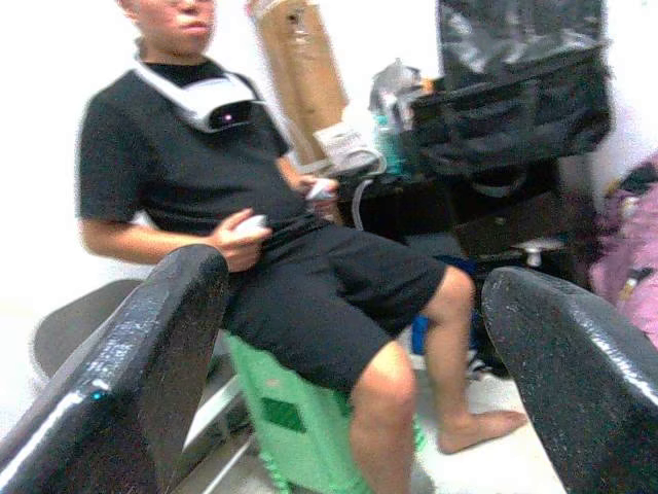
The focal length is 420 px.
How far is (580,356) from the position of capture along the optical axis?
6.8cm

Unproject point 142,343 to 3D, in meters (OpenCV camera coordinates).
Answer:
(-0.028, 0.015, 0.062)

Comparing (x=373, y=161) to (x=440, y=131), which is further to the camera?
(x=373, y=161)

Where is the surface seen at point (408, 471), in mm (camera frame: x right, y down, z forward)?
(146, 436, 802)

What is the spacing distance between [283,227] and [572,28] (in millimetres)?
996

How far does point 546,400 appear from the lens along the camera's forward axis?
0.079 metres

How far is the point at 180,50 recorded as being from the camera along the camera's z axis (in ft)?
2.791

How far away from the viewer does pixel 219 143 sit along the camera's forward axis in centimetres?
90.6

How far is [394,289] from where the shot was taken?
3.063ft

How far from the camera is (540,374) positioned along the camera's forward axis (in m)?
0.081

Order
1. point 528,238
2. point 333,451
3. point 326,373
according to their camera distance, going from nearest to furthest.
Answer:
point 326,373
point 333,451
point 528,238

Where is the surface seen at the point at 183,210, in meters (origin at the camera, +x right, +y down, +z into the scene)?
(-0.314, -0.073, 0.881)

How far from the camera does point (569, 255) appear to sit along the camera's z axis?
109.8 cm

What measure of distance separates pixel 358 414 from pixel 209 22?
0.813m

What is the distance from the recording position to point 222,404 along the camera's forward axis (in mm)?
1048

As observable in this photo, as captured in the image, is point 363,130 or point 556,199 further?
point 363,130

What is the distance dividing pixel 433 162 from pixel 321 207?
35.0cm

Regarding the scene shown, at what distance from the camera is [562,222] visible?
3.463 feet

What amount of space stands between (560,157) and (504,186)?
142 millimetres

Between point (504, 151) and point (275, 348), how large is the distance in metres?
0.712

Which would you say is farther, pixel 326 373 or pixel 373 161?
pixel 373 161

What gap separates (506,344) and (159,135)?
2.868ft

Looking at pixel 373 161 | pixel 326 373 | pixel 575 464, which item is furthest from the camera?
pixel 373 161
